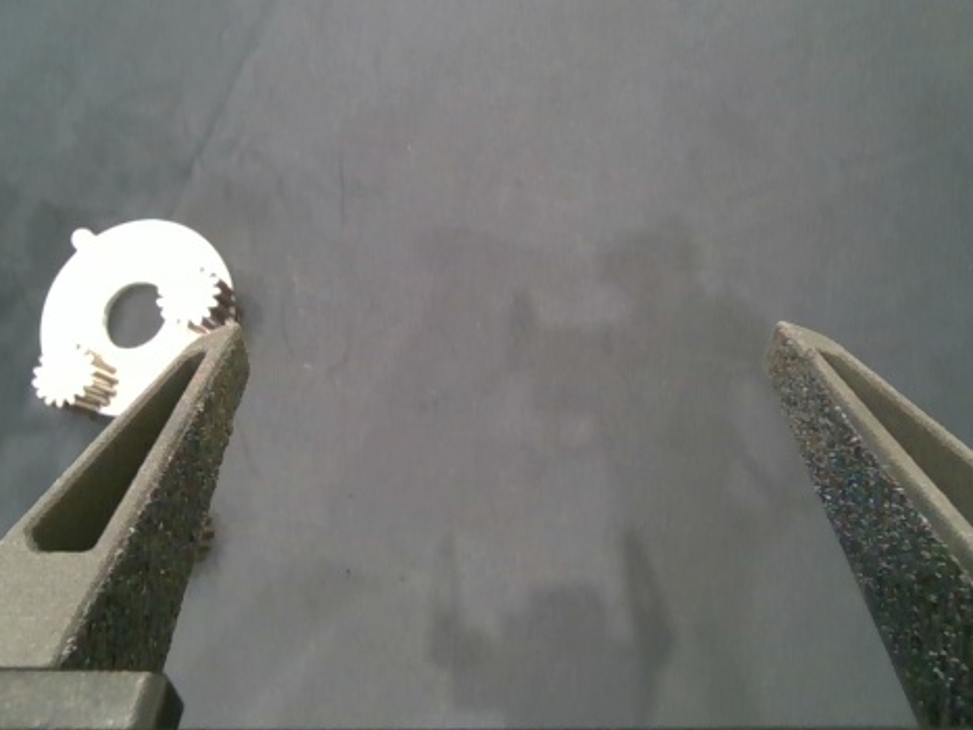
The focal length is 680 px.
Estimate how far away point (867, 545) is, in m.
0.094
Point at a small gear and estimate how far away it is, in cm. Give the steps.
Pixel: (71, 374)
Edge pixels: (34, 379), (115, 379)
Apparent size = 115 - 34 = 81 px
Actual size ≈ 4.9 cm
Distance from the camera = focal length * actual size / apparent size = 680 * 4.9 / 81 = 41.1 cm
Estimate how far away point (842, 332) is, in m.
0.396
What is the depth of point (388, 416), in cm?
42.3
